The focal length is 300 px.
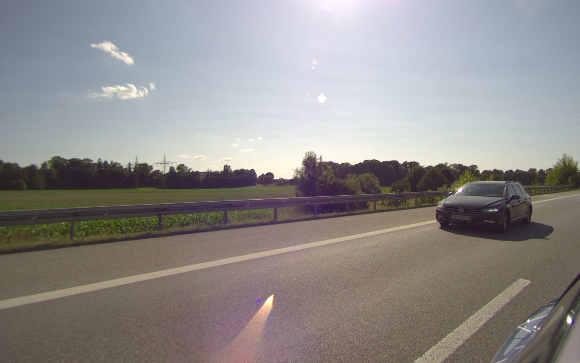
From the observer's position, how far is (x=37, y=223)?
6395 mm

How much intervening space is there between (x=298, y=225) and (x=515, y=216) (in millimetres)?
6593

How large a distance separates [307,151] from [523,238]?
35.3 meters

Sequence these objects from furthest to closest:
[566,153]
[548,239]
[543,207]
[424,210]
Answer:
[566,153]
[543,207]
[424,210]
[548,239]

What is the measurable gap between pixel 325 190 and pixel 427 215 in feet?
104

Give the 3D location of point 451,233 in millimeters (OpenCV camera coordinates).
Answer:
(4491, 1435, 8141)

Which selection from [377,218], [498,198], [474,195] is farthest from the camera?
[377,218]

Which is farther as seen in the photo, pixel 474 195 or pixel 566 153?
pixel 566 153

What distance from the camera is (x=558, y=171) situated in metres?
57.2

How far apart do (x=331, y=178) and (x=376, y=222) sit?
31.5 metres

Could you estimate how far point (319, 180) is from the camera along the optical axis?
1805 inches

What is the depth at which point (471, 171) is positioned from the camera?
31.3 m

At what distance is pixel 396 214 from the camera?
39.2 feet

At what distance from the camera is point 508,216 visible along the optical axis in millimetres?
8625

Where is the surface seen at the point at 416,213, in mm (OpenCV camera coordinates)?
(5398, 1411, 12430)

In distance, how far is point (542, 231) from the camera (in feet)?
27.9

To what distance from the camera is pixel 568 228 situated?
9071mm

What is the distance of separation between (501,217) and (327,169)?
34.8 meters

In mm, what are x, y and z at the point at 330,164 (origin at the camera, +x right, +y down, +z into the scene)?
(6892, -2038, 46735)

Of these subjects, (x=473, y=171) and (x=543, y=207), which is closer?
(x=543, y=207)

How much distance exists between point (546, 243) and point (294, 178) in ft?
120

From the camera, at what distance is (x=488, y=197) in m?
8.86

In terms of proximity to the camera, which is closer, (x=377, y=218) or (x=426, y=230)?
(x=426, y=230)
